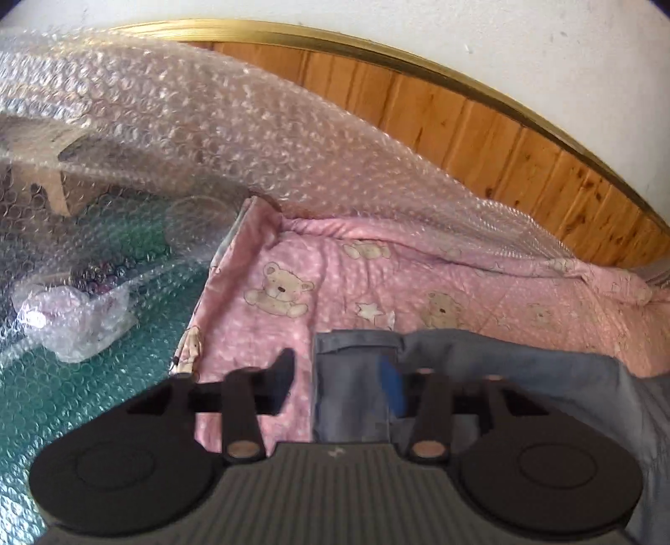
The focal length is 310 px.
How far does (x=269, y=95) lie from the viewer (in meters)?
0.167

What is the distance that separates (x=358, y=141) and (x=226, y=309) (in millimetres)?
169

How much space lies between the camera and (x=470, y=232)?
12.85 inches

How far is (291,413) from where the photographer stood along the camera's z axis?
0.199 metres

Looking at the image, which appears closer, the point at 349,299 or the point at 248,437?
the point at 248,437

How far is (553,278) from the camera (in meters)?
0.433

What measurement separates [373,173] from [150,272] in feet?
0.664

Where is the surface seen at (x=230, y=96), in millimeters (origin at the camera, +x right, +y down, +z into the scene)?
(-66, -114, 159)

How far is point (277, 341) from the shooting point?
0.791ft

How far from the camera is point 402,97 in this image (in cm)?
27.8

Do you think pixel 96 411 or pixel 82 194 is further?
pixel 82 194

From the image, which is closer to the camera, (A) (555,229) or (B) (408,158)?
(B) (408,158)

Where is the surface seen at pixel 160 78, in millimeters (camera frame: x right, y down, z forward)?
(-108, -124, 136)

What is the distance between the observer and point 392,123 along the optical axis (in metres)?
0.298

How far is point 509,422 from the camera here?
2.47 inches

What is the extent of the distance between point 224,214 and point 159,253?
7.1 centimetres

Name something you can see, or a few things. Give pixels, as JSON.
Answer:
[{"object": "grey-blue garment", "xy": [515, 369]}, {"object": "green floor", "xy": [50, 402]}]

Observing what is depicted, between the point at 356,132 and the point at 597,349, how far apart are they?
443 millimetres
